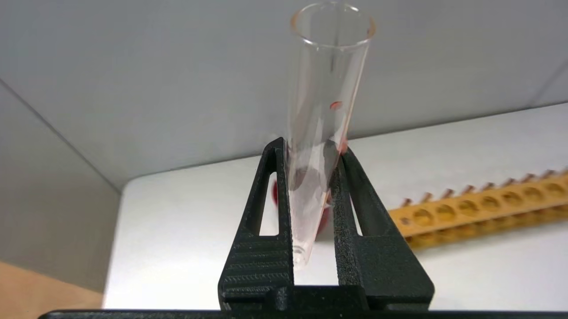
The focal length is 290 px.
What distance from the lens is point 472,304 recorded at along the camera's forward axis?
14.45 inches

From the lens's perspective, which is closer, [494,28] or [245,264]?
[245,264]

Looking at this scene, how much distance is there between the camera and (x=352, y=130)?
533 mm

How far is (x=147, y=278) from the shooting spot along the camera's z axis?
41.9cm

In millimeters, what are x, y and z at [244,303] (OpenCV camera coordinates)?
(-9, 35, 68)

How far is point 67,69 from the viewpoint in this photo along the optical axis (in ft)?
1.120

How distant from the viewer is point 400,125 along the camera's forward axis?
54.0cm

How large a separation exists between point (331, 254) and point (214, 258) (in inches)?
6.80

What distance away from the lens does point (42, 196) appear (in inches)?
20.59

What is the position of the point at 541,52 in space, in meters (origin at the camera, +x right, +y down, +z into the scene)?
(0.410, -0.165, 0.447)

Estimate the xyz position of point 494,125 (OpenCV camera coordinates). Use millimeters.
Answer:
(404, -61, 537)

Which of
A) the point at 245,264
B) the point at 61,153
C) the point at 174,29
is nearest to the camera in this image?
the point at 245,264

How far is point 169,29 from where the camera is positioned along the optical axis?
1.074 feet

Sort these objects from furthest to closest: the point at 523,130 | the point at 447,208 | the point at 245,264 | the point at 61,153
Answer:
the point at 523,130, the point at 61,153, the point at 447,208, the point at 245,264

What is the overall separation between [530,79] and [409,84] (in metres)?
0.228

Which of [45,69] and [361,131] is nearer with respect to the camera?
[45,69]

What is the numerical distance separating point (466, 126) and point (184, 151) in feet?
1.716

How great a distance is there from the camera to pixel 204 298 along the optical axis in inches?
15.58

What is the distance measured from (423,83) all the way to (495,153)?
0.189 metres

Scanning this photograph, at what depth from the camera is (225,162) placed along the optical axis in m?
0.533

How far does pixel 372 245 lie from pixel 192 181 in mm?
474

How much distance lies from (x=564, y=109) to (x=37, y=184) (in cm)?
98.0

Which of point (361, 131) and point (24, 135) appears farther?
point (361, 131)
